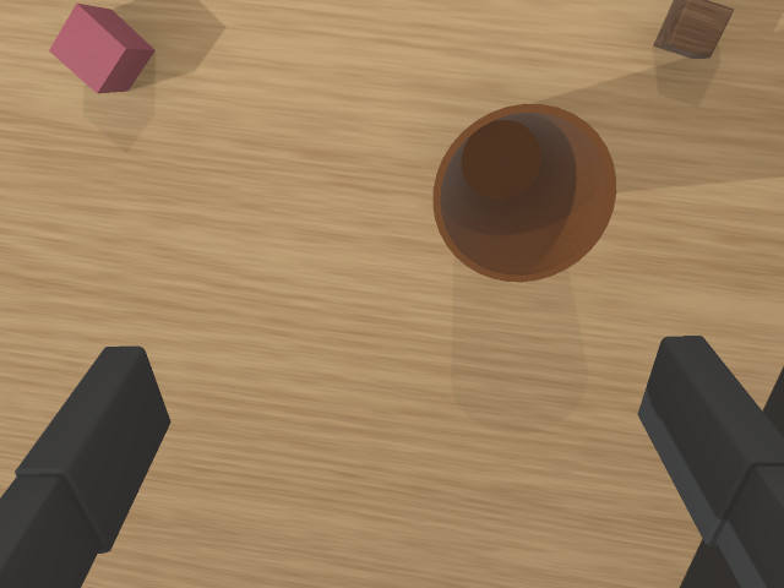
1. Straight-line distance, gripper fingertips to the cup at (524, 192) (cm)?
20.2 cm.
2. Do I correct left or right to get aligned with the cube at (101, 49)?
Left.
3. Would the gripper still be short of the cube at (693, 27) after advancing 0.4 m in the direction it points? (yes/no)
No.
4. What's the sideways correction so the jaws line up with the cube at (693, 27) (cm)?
13.5 cm right.
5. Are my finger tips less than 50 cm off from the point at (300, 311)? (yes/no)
Yes.
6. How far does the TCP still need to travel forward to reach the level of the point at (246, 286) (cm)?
19.8 cm.
